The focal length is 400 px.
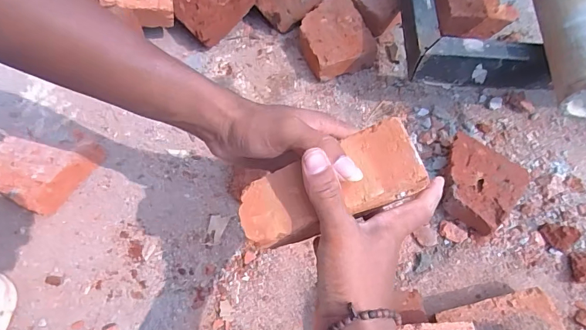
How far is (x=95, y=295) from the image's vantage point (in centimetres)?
50.1

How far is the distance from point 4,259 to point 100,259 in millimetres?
120

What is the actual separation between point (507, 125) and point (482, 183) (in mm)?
163

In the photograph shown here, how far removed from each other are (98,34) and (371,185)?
0.221 m

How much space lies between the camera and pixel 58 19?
0.275m

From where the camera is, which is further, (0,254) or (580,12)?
(0,254)

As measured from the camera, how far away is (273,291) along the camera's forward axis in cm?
51.4

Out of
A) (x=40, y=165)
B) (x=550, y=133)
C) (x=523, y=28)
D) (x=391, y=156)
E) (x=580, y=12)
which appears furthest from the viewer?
(x=523, y=28)

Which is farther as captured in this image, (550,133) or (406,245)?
(550,133)

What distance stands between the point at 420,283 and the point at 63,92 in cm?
59.6

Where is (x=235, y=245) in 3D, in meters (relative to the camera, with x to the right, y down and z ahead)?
(-0.078, 0.109, 0.535)

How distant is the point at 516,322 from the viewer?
1.498 ft

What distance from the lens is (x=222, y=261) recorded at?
1.722 ft

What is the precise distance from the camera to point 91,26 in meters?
0.279

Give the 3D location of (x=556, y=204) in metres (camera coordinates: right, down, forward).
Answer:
(0.381, 0.058, 0.566)

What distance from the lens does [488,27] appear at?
67.4cm

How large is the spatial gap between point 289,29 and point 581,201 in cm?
52.6

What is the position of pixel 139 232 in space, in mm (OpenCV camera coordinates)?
(-208, 92, 538)

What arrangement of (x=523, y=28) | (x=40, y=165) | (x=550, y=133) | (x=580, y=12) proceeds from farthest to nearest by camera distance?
1. (x=523, y=28)
2. (x=550, y=133)
3. (x=40, y=165)
4. (x=580, y=12)

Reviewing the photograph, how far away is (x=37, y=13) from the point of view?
27.2 centimetres

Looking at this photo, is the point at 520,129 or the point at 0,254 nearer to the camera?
the point at 0,254

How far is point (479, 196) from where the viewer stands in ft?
1.690

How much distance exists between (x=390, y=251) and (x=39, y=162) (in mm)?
469
